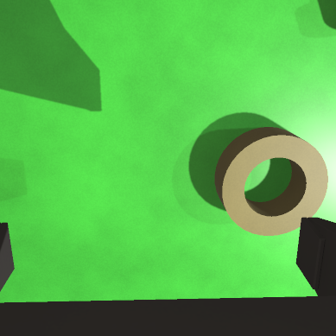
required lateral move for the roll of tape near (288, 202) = right
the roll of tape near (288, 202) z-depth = 20.4 cm
